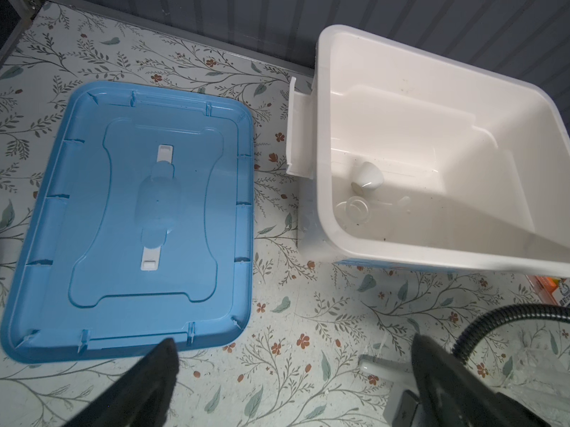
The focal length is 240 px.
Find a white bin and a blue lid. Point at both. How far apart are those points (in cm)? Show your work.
White bin: pixel (460, 131), depth ≈ 37.6 cm
Blue lid: pixel (134, 272), depth ≈ 28.6 cm
Gap in the image plane ≈ 48.6 cm
Depth gap = 37.6 - 28.6 = 9.0 cm
Distance = √(gap in the image plane² + depth gap²) = √(48.6² + 9.0²) = 49.4 cm
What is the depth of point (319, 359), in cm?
30.9
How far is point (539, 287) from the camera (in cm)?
43.0
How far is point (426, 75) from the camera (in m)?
0.299
